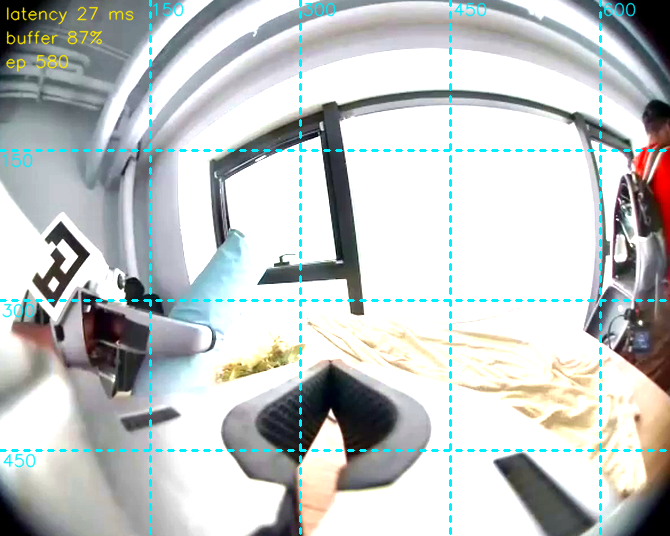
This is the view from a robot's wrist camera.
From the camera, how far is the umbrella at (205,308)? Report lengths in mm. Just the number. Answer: 138
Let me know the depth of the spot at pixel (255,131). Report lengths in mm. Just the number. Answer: 851
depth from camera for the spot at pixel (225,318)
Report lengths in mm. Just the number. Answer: 149
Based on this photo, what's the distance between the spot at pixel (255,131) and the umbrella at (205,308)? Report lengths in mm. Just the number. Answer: 1195
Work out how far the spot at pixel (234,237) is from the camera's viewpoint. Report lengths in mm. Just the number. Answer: 191
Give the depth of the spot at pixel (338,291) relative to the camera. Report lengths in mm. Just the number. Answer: 966
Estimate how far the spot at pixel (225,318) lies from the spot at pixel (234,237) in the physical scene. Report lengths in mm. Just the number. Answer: 99
